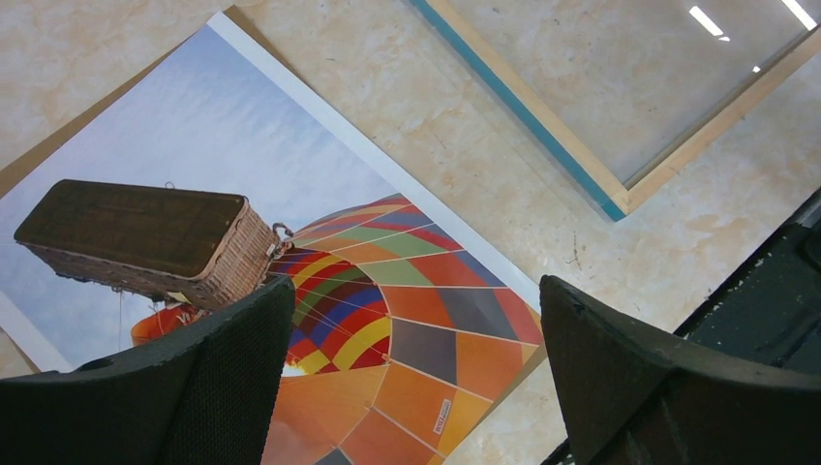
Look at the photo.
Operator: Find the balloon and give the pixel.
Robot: <427, 281>
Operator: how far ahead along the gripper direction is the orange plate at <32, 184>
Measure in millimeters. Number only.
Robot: No orange plate visible.
